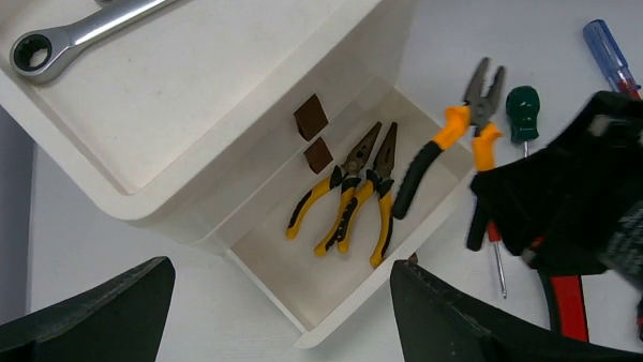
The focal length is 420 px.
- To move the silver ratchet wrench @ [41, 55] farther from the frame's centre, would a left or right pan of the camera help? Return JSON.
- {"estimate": "right"}
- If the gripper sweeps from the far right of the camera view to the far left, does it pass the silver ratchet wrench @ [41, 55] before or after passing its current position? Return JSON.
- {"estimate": "after"}
